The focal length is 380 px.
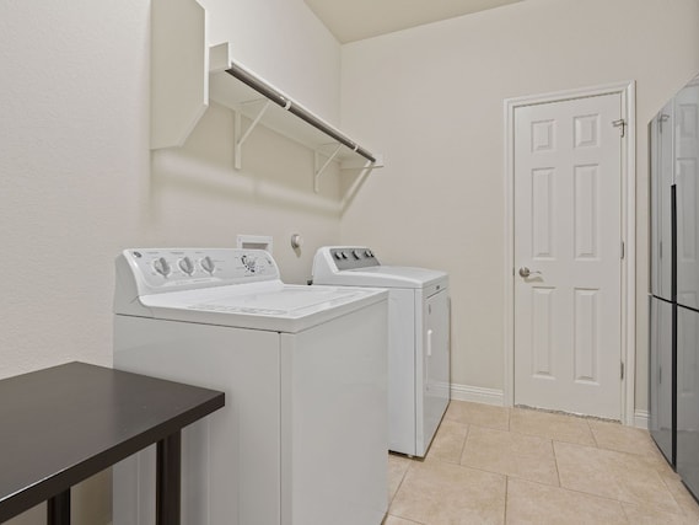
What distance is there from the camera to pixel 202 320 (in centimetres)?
103

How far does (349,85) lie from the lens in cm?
296

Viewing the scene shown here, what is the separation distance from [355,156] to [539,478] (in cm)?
227

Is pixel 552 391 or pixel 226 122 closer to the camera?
pixel 226 122

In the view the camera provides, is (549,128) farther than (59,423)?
Yes

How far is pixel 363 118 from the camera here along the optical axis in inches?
115

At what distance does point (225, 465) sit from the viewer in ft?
3.22

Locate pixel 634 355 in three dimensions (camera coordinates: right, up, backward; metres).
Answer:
(1.70, -0.56, -2.20)

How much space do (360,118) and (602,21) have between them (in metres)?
1.64

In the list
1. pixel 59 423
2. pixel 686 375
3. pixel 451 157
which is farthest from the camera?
pixel 451 157

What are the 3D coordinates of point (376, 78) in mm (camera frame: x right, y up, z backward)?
(209, 1400, -2869)

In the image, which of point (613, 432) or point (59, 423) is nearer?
point (59, 423)

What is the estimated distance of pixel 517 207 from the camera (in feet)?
8.12

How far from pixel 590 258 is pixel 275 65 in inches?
87.4

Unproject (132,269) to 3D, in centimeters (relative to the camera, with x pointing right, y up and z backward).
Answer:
(-67, -2, -120)

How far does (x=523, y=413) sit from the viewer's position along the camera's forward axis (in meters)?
2.40

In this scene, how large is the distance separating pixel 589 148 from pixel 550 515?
2.01 metres

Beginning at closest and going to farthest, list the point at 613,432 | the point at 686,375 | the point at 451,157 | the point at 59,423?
the point at 59,423, the point at 686,375, the point at 613,432, the point at 451,157

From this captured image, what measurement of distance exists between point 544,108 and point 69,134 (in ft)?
8.25

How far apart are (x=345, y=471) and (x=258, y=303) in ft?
1.90

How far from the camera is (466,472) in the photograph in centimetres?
178

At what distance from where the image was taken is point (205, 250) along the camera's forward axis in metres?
1.49

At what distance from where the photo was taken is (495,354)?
252 cm
